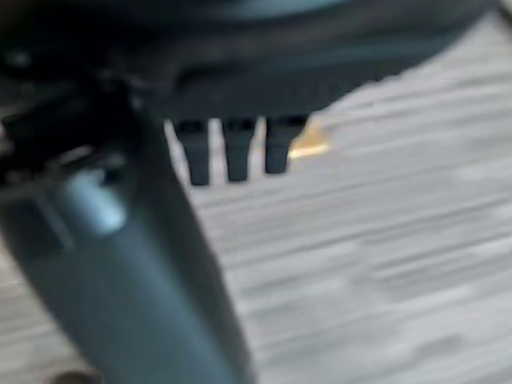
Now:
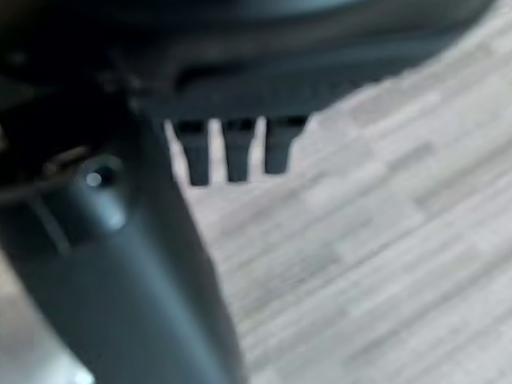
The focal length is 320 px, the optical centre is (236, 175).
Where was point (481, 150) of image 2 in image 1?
[505, 355]
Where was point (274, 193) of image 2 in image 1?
[286, 344]
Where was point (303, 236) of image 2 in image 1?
out of view
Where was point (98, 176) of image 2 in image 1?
on the gripper
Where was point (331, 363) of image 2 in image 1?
out of view
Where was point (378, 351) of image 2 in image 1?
out of view
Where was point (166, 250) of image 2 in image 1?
on the gripper
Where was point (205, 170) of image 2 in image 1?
on the gripper
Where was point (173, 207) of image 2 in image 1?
on the gripper
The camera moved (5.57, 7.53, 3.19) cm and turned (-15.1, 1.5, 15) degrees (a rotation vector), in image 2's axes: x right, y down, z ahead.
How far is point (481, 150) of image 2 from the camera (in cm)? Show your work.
Match in image 1: (505, 355)
Lens distortion: small
Corrected for the turn = (505, 355) rotated by (15.1, -1.5, -15) degrees = (495, 190)
Disparity in y = 190 − 150 = 40 px
Pixels from centre = 190 − 175 = 15 px
Depth = (focal length × move down − pixels from centre × move ahead) / disparity = (320 × 7.53 − 15 × 3.19) / 40 = (2409.6 − 47.85) / 40 = 2361.75 / 40 = 59.0 cm
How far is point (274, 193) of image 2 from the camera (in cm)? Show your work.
Match in image 1: (286, 344)
Lens distortion: small
Corrected for the turn = (286, 344) rotated by (15.1, -1.5, -15) degrees = (301, 232)
Disparity in y = 232 − 193 = 39 px
Pixels from centre = 232 − 175 = 57 px
Depth = (focal length × move down − pixels from centre × move ahead) / disparity = (320 × 7.53 − 57 × 3.19) / 39 = (2409.6 − 181.83) / 39 = 2227.77 / 39 = 57.1 cm
